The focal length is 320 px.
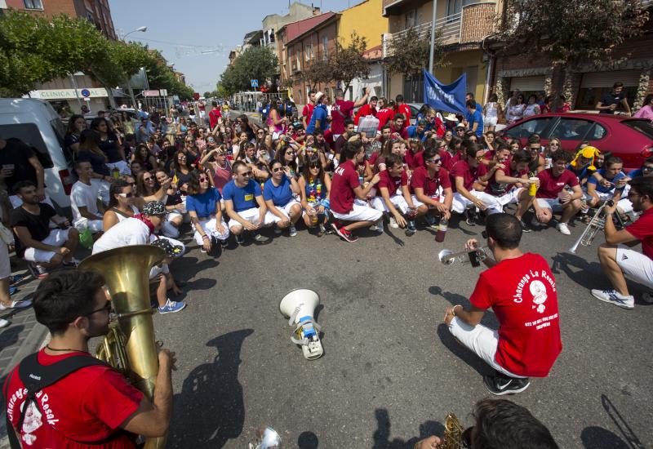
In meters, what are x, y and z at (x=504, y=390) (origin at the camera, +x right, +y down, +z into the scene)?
(1.44, 1.34, 2.60)

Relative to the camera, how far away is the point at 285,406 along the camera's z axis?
262cm

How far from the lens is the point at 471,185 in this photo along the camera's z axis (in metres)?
6.11

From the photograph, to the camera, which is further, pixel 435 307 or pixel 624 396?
pixel 435 307

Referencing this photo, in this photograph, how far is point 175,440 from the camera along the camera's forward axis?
2.41 meters

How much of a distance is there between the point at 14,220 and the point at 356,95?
31.6 metres

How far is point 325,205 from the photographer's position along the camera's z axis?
612 cm

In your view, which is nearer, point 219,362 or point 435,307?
point 219,362

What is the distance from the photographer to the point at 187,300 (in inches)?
165

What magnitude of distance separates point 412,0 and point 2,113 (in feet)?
81.0

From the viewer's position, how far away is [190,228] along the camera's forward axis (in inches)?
259

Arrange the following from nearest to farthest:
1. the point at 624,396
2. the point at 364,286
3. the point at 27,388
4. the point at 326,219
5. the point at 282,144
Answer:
1. the point at 27,388
2. the point at 624,396
3. the point at 364,286
4. the point at 326,219
5. the point at 282,144

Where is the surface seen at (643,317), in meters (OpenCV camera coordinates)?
(3.42, 1.01, 3.47)

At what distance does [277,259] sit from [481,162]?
4187 millimetres

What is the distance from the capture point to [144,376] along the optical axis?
1.93 metres

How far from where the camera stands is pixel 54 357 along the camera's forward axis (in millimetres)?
1502

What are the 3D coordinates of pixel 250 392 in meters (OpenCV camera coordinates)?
(-0.65, 1.44, 2.77)

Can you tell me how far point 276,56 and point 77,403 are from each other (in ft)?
200

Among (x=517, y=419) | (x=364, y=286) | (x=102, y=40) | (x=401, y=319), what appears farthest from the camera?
(x=102, y=40)

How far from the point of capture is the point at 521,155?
5.92 m

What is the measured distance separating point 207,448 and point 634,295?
4885 mm

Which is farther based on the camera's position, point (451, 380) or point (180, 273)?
point (180, 273)

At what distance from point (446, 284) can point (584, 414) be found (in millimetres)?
1911
